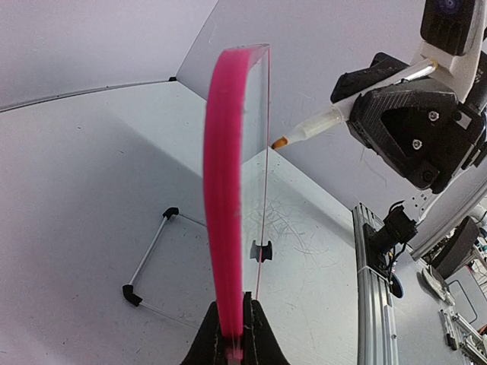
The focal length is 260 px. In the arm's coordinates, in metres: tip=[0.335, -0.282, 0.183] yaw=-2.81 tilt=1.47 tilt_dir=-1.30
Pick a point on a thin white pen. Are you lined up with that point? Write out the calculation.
Thin white pen: pixel (316, 125)
Where the gripper would land if it went straight down: below the image
Offset right in the image ≈ 0.005 m
Offset up in the image ≈ 0.054 m
Image right, in the arm's axes = (cos(yaw), sin(yaw)) = (cos(-2.81), sin(-2.81)) = (-0.946, -0.326)
Image up, in the arm's axes = (-sin(yaw), cos(yaw)) = (0.326, -0.946)
Move = offset right × image right + offset up × image up = 0.005 × (-0.946, -0.326) + 0.054 × (0.326, -0.946) = (0.013, -0.053) m
New position = tip + move = (0.335, -0.282) + (0.013, -0.053) = (0.348, -0.335) m
Length of the move = √(0.013² + (-0.053)²) = 0.055 m
Lined up (within 0.02 m)? 0.055 ≥ 0.02, so no
